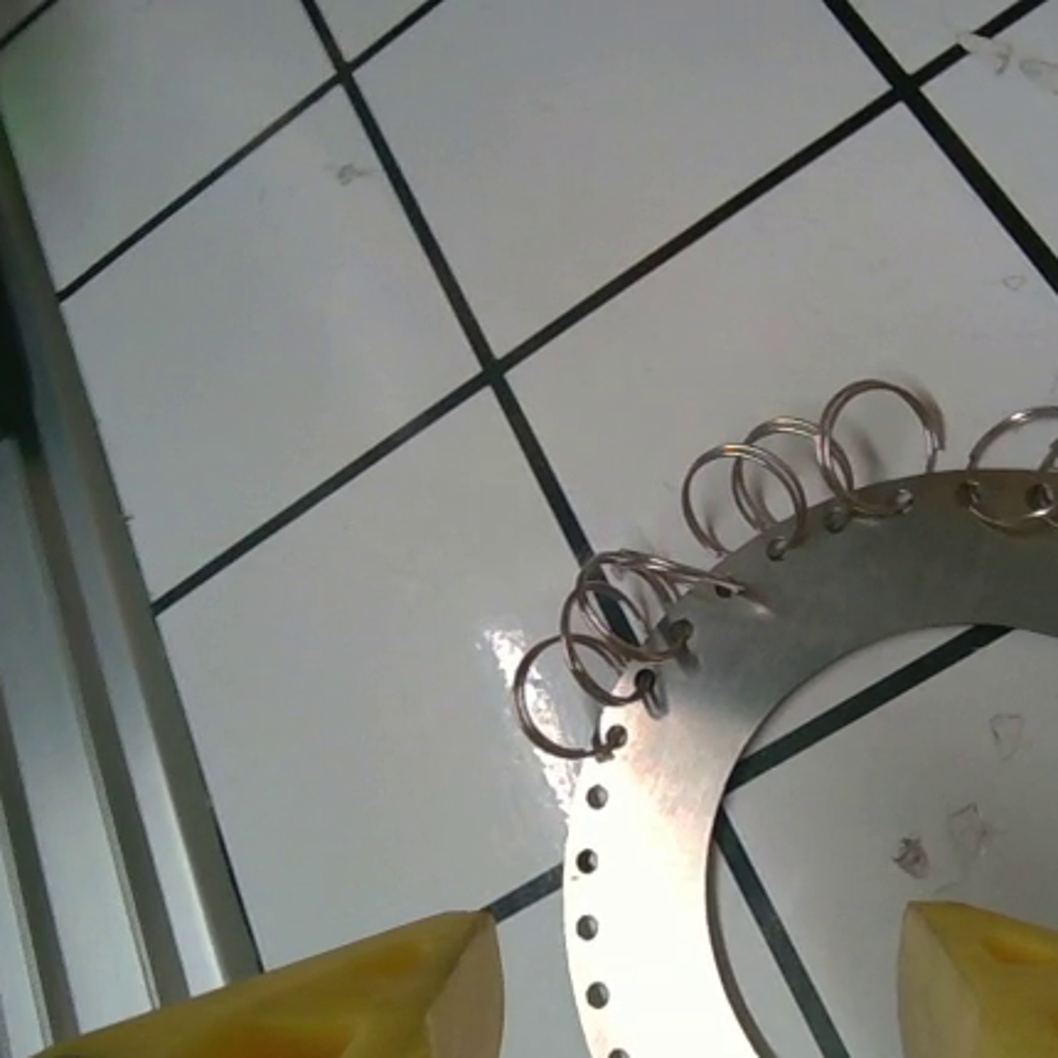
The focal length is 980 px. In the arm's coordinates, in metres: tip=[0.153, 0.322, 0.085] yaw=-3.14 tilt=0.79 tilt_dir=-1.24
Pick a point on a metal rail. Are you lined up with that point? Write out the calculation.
Metal rail: at (38, 739)
Spot straight below the gripper: (833, 922)
Offset right in the image ≈ -0.186 m
Offset up in the image ≈ 0.040 m
Image right, in the arm's axes = (cos(yaw), sin(yaw)) = (cos(-3.14), sin(-3.14)) = (-1.000, -0.002)
Image up, in the arm's axes = (-sin(yaw), cos(yaw)) = (0.002, -1.000)
Move = offset right × image right + offset up × image up = -0.186 × (-1.000, -0.002) + 0.040 × (0.002, -1.000) = (0.186, -0.040) m
Goal = tip + move = (0.153, 0.322) + (0.186, -0.040) = (0.339, 0.282) m
Distance to move = √(0.186² + (-0.040)²) = 0.190 m
Lined up (within 0.02 m)? 0.190 ≥ 0.02, so no
